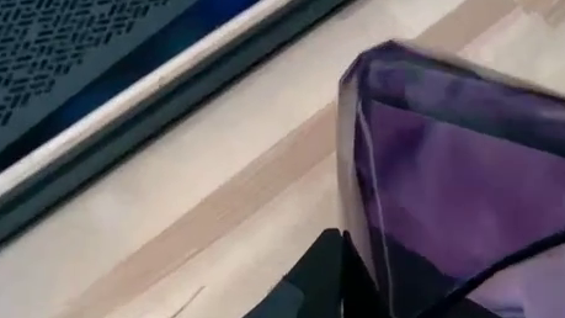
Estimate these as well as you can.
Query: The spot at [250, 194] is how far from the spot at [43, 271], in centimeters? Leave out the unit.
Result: 13.4
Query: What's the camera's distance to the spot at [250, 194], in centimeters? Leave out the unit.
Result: 26.5
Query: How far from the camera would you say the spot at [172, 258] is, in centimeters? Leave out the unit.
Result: 25.3
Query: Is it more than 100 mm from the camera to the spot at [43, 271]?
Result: yes
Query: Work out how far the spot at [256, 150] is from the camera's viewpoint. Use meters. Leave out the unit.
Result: 0.273
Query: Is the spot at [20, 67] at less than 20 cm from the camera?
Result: no
